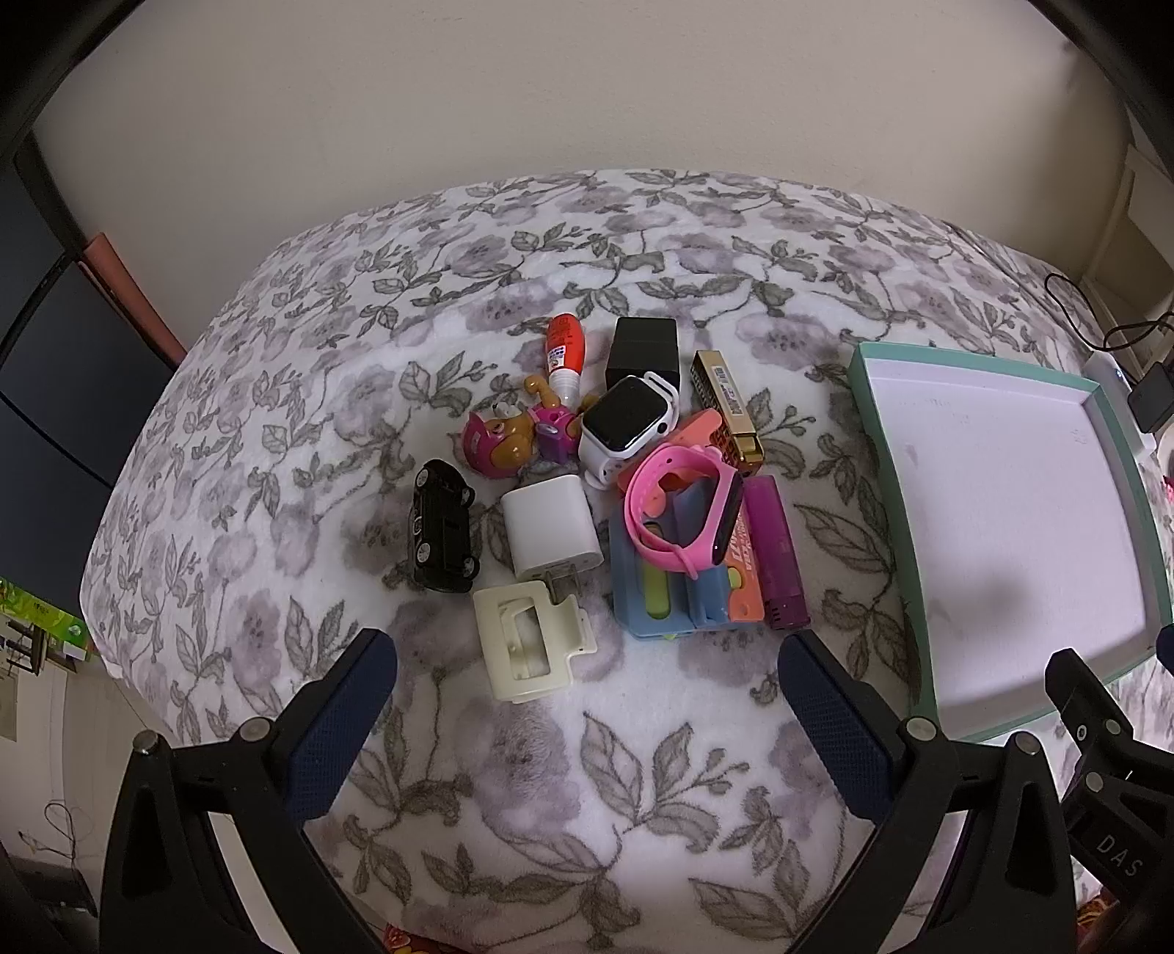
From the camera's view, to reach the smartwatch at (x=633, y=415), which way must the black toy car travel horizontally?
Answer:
right
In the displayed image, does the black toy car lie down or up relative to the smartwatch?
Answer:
down
